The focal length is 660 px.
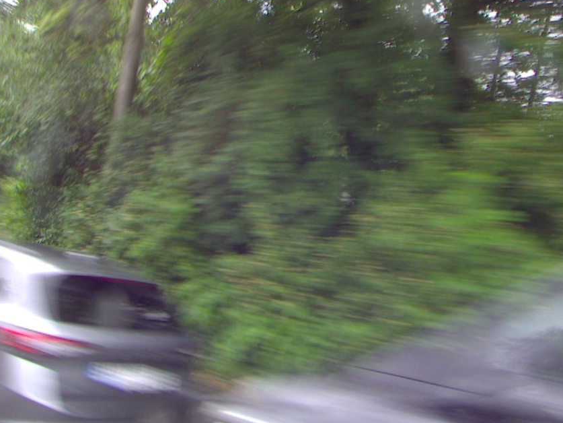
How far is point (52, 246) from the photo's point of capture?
45.6ft

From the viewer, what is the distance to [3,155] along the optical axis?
1271 centimetres

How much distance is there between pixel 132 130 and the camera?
1018 cm

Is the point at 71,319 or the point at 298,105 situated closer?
the point at 71,319

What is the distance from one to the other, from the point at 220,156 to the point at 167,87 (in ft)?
11.2

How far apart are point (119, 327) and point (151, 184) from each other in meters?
6.21

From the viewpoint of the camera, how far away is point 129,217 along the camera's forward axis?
32.0 feet

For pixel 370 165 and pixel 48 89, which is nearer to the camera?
pixel 370 165

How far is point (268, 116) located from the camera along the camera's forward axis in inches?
316

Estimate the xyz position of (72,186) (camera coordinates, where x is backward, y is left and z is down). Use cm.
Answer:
(-1251, 397, -44)

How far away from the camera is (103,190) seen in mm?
11420

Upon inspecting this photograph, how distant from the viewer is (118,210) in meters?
10.2

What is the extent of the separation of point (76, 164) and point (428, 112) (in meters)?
8.25

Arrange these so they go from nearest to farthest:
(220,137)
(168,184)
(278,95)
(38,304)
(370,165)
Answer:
(38,304), (278,95), (220,137), (370,165), (168,184)

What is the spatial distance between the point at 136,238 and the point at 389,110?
400 centimetres

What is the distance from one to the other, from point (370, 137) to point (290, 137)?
1073 mm

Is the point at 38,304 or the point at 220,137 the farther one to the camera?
the point at 220,137

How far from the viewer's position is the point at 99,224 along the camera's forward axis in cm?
1118

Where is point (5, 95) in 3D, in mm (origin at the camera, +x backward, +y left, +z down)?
(-12771, 5348, -2138)

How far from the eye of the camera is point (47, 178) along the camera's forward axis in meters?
13.9

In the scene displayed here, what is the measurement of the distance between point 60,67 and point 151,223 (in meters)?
4.30

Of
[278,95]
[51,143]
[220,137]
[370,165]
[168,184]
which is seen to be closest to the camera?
[278,95]

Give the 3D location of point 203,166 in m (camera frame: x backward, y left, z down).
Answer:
(-9.35, 1.10, -0.61)
